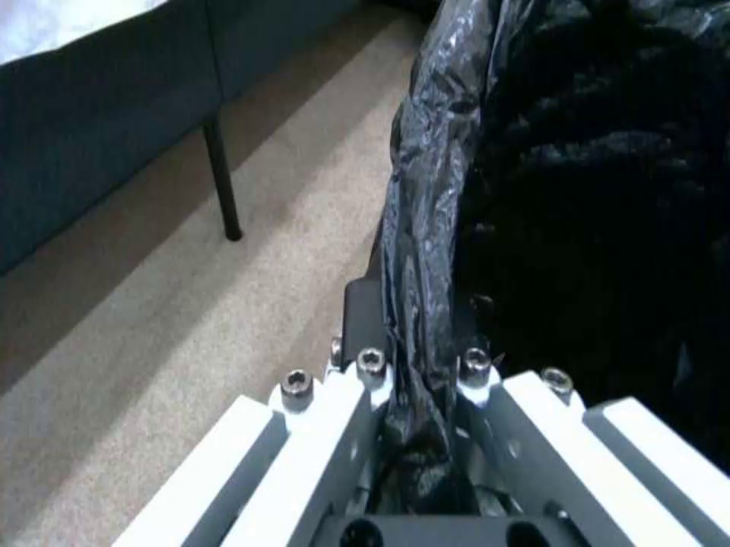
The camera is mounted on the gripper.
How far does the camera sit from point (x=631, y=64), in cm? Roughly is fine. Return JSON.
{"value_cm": 17}
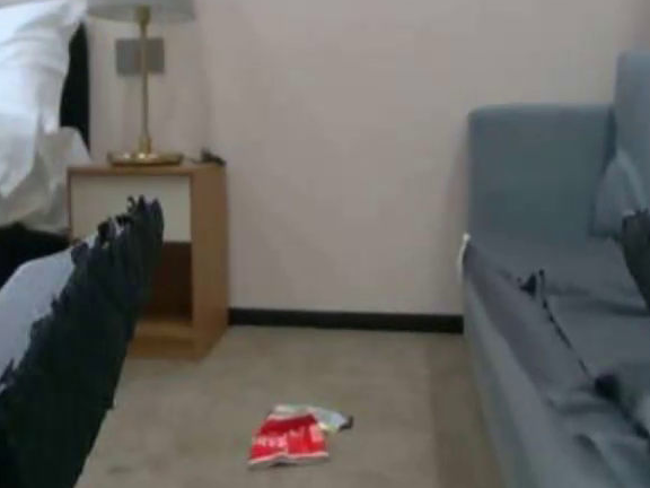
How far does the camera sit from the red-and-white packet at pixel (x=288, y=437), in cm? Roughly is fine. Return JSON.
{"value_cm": 121}
